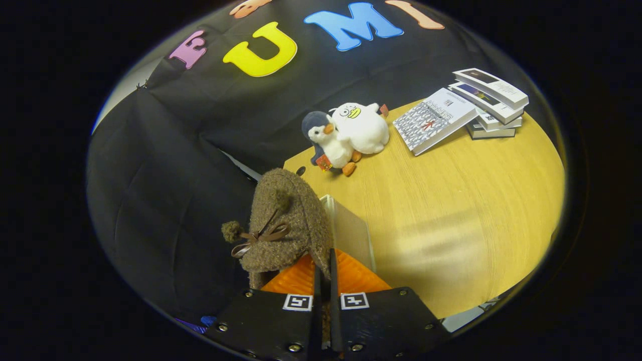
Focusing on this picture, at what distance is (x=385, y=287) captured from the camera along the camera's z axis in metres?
0.078

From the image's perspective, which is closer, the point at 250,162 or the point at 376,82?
the point at 376,82

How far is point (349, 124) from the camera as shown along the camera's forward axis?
0.449 metres

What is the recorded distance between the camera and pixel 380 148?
49.5 cm

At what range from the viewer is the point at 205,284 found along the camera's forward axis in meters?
0.532

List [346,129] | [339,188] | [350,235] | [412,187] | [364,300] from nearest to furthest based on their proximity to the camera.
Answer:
[364,300]
[350,235]
[412,187]
[346,129]
[339,188]

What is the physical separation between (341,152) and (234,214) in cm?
76.5

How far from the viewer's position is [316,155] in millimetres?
492

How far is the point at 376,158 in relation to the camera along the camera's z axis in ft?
1.651

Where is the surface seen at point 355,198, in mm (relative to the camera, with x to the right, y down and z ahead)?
(90, 39, 481)

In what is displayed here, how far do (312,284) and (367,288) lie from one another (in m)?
0.035

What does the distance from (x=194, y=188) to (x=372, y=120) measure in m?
0.927

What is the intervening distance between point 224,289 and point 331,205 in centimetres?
90.6

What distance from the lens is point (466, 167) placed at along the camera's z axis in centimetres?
30.0

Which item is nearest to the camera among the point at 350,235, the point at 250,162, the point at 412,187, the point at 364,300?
the point at 364,300

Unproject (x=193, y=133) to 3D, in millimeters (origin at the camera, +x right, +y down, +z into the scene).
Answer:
(-826, -386, 725)

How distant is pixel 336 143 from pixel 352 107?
0.488 feet

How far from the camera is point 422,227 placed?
0.321 metres

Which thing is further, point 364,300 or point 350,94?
point 350,94

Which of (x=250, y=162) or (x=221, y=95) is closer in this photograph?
(x=221, y=95)

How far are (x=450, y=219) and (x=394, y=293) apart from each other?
0.327 metres

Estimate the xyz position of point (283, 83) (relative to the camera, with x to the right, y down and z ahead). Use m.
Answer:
(-0.196, -0.547, 0.598)

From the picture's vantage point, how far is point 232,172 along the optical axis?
3.059ft
